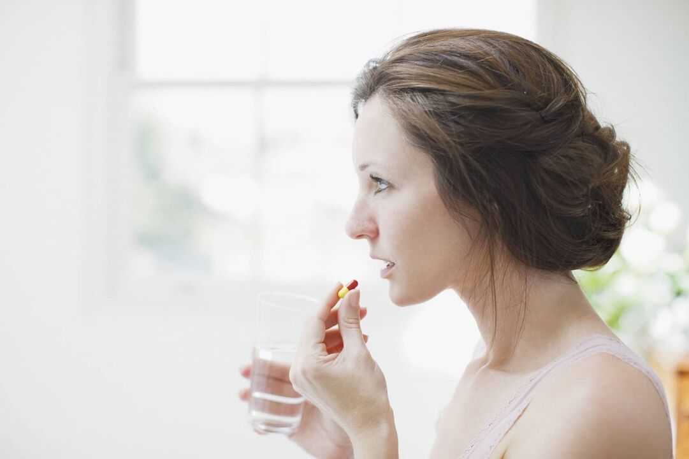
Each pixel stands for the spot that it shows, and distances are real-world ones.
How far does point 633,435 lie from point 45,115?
9.08 feet

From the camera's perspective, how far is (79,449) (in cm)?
276

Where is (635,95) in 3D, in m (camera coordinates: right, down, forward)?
(1.25, -0.57, 2.61)

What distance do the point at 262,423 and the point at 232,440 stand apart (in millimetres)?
1746

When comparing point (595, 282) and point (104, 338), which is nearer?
point (595, 282)

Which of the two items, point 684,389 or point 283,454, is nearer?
point 684,389

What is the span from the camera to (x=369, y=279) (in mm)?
2836

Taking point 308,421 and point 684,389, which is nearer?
point 308,421

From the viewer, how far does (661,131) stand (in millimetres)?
2605

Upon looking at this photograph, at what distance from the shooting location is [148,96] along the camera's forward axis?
2.90 meters

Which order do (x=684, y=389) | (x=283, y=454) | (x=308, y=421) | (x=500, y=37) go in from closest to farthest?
(x=500, y=37)
(x=308, y=421)
(x=684, y=389)
(x=283, y=454)

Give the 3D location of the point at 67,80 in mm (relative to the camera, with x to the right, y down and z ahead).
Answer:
(-1253, -677, 2758)

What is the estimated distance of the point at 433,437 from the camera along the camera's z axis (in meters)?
2.62

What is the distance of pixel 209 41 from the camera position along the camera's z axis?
2855mm

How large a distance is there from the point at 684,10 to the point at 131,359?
287 centimetres

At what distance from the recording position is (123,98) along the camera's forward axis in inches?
112

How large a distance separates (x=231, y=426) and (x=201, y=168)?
120 cm

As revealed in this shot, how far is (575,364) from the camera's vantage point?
79 cm

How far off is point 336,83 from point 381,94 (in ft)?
6.33

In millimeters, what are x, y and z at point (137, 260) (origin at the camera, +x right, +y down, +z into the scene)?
(-995, 149, 2936)

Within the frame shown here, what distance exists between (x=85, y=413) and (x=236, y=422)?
0.70 m

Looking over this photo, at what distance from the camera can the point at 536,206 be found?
0.87 metres

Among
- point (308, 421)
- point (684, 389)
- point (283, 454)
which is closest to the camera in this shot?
point (308, 421)
